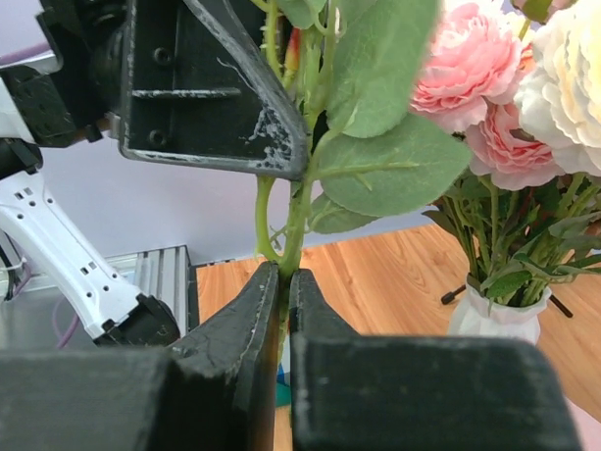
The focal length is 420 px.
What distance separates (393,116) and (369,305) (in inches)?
23.50

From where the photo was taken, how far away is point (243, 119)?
126 millimetres

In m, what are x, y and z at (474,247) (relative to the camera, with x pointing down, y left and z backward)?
(0.019, -0.146, -0.353)

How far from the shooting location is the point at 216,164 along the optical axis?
0.136 m

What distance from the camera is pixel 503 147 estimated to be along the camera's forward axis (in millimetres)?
226

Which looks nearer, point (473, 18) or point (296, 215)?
point (296, 215)

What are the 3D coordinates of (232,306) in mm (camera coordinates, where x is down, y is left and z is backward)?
(20, 16, -102)

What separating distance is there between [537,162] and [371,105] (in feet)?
0.510

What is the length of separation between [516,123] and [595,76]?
84mm

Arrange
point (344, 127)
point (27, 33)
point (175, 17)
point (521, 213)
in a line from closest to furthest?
point (344, 127), point (175, 17), point (521, 213), point (27, 33)

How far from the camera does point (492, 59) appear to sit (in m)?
0.207

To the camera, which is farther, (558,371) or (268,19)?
(558,371)

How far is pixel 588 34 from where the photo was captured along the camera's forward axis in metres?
0.138

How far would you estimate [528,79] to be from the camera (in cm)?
16.6

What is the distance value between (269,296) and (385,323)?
57.1 cm

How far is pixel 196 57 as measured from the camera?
0.140 metres

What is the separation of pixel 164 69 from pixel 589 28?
0.480 ft

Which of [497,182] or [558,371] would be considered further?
[558,371]

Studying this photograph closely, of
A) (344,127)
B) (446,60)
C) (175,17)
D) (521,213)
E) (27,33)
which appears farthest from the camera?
(27,33)

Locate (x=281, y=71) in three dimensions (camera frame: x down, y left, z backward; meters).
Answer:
(-0.047, 0.006, -0.127)

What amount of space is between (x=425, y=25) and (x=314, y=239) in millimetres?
726

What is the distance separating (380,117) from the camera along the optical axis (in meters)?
0.111

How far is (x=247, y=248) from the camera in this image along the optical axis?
86.0 cm
